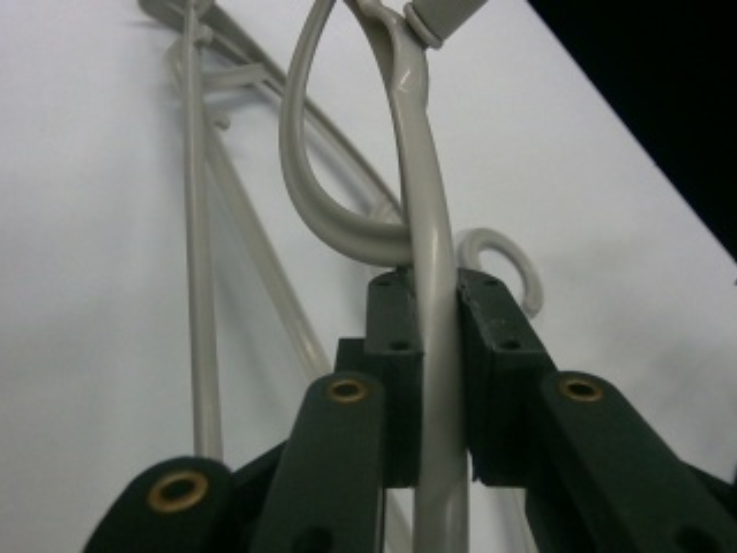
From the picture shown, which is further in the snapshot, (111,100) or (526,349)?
(111,100)

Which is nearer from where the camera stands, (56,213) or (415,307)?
(415,307)

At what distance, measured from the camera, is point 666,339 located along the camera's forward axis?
0.37 metres

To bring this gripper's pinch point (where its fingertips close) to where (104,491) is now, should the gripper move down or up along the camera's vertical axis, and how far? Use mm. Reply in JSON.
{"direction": "down", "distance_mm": 64}

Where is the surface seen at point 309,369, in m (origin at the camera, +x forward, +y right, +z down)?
(0.226, -0.026, 0.042)

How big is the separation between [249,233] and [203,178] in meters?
0.04

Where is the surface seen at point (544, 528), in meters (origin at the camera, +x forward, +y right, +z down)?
(0.068, 0.025, 0.035)

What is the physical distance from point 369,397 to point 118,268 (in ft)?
0.57

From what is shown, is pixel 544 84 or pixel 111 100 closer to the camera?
pixel 111 100

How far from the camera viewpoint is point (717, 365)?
387mm

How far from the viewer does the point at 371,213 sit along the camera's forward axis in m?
0.29

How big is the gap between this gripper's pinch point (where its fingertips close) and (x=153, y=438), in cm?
12.8

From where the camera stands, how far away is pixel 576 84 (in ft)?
1.76

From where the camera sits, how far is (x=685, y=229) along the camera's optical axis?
0.48 metres

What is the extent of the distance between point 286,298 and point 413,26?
136mm

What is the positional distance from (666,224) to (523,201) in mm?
196

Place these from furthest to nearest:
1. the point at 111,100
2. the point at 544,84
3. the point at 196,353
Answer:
1. the point at 544,84
2. the point at 111,100
3. the point at 196,353

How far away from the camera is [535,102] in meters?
0.47

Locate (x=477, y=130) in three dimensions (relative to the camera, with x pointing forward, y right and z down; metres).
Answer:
(0.394, 0.087, -0.116)

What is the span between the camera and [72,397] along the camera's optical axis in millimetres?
180

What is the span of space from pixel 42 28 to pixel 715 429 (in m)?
0.48

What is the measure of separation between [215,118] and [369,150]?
96mm

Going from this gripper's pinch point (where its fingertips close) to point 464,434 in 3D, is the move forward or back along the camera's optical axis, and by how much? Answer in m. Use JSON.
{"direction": "back", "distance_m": 0.023}

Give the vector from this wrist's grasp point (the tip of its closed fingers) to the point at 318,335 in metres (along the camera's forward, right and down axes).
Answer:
(0.124, -0.038, 0.020)

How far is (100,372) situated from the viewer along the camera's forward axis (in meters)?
0.19

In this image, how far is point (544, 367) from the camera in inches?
2.96

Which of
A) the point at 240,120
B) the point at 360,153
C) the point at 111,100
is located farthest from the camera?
the point at 360,153
